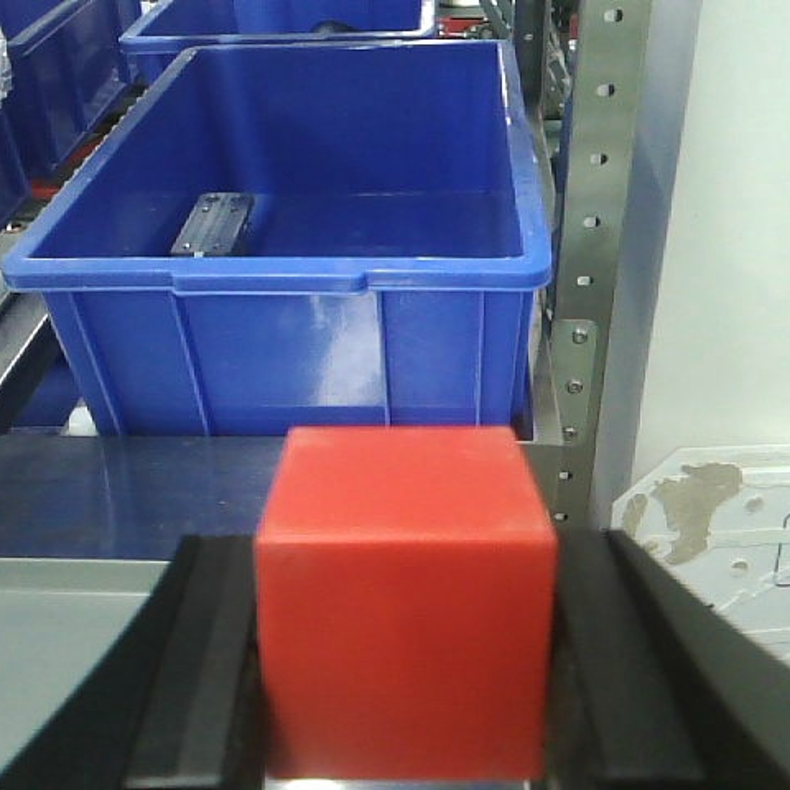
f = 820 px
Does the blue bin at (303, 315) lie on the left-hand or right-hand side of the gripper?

Left.

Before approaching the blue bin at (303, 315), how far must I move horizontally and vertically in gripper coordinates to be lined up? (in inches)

Left 2.2 in; down 3.2 in.

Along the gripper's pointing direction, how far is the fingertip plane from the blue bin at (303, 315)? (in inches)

15.4 in.

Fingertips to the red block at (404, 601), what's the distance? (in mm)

33 mm.

